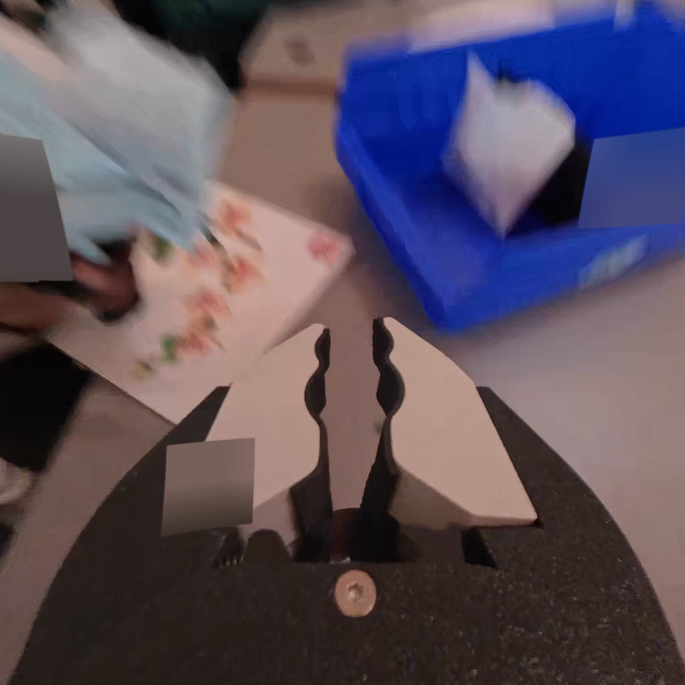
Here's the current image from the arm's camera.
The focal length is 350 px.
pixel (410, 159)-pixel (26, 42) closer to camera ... pixel (26, 42)
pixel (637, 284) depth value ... 276 millimeters
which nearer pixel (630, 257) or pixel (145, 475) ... pixel (145, 475)
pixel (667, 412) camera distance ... 221 millimeters
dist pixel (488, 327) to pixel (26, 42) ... 269 millimeters
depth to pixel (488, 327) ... 260 millimeters
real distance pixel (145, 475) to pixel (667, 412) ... 299 millimeters
